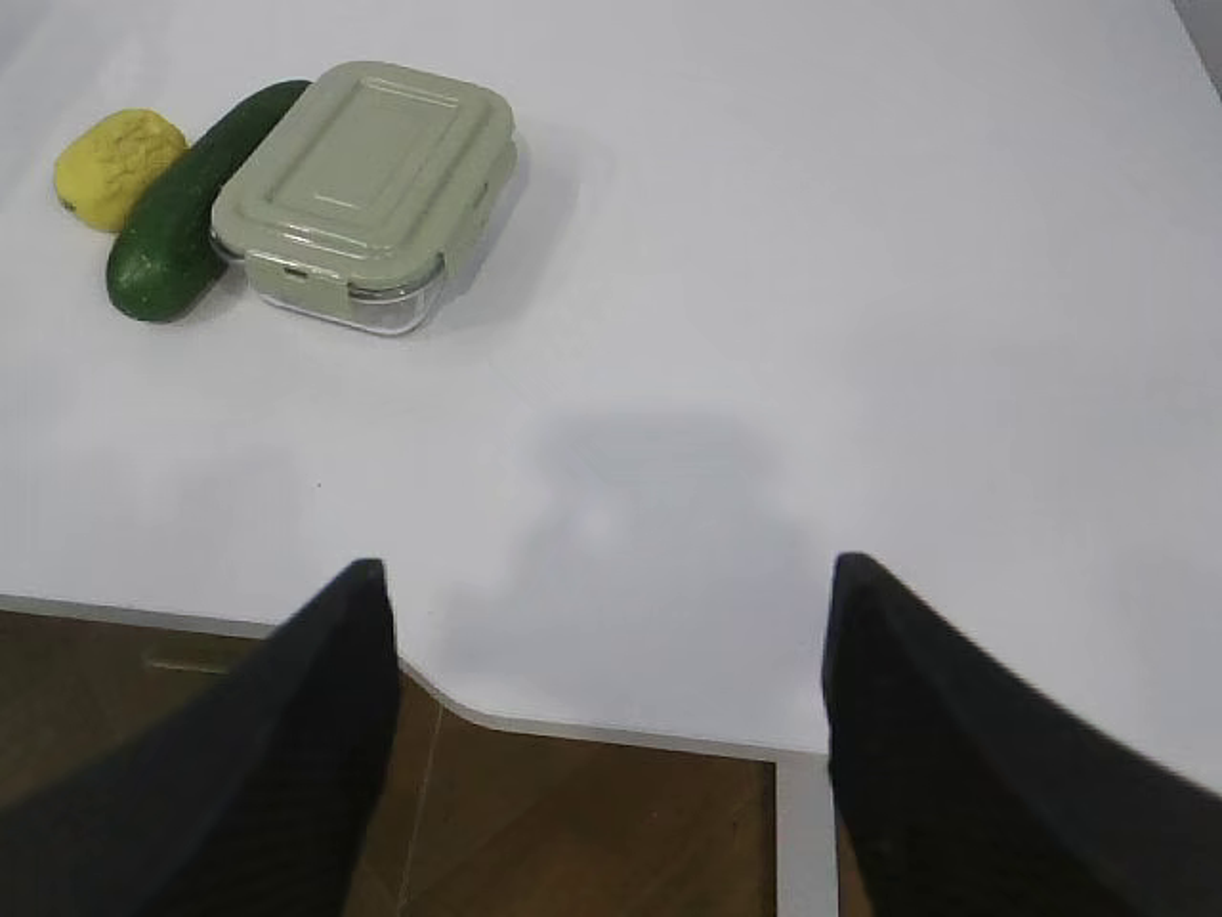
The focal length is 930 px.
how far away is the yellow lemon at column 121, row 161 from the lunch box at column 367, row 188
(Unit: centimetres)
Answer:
12.8 centimetres
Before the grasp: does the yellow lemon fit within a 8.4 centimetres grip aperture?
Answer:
Yep
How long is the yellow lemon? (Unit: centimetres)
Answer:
6.2 centimetres
